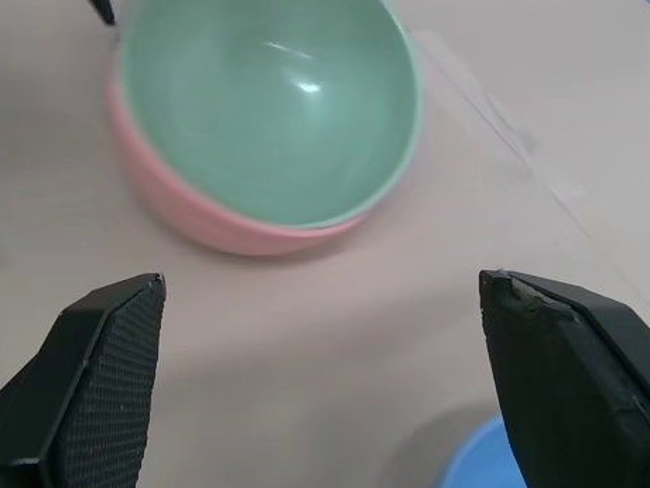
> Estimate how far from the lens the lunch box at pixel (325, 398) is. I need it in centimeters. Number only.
not in this picture
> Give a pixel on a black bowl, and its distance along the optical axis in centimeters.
not in view
